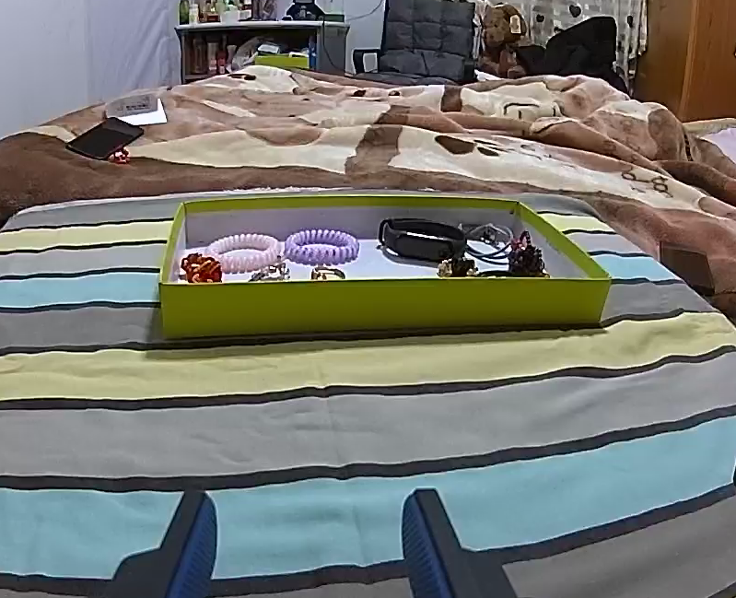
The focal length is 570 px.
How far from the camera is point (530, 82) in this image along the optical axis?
5.035ft

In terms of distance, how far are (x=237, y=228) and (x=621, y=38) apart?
2.61m

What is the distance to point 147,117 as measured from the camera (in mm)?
1010

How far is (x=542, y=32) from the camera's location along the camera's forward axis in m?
2.48

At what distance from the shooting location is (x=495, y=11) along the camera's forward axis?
2.38 meters

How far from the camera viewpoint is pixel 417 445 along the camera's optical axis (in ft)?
0.79

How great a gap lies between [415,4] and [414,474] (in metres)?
2.72

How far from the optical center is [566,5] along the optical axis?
2391mm

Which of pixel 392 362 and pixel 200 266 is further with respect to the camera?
pixel 200 266

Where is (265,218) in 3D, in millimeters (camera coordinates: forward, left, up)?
(431, 78, 63)

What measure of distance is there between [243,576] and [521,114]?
1.43 metres

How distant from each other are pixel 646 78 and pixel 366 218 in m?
2.42

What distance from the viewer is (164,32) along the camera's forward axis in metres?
2.32

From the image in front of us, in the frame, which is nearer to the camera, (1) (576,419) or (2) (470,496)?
(2) (470,496)

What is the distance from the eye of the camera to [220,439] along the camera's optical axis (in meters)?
0.23

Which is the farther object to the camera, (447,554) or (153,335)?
(153,335)

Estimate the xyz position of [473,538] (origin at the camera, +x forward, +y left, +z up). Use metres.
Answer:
(0.196, -0.041, -0.088)
